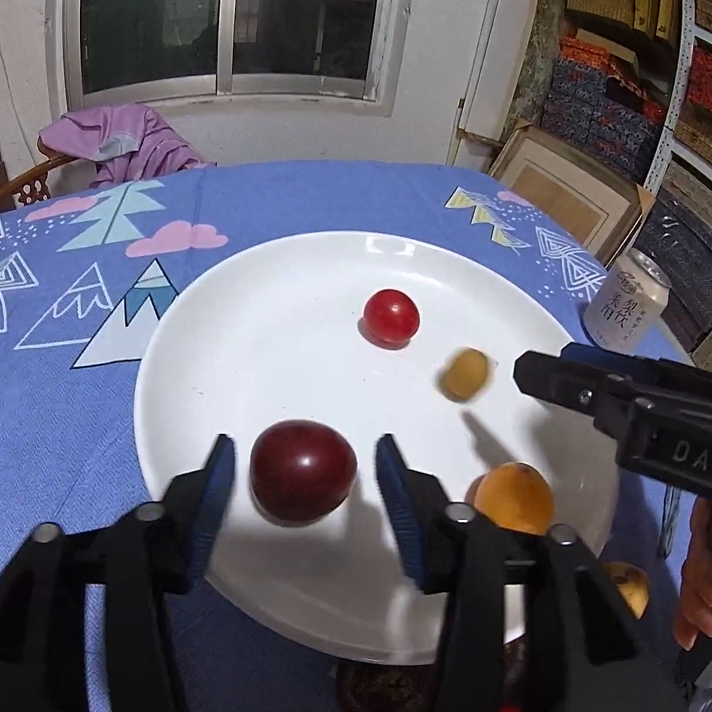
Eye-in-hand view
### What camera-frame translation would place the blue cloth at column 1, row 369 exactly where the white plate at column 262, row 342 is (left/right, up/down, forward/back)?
right by 181 mm; up by 17 mm; forward by 23 mm

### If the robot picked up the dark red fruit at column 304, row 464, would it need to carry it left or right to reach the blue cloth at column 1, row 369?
left

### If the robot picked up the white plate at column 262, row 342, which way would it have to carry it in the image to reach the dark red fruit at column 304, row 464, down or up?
down

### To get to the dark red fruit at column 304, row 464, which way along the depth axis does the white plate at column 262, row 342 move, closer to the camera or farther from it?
closer

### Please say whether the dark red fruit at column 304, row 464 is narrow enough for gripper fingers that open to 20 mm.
no

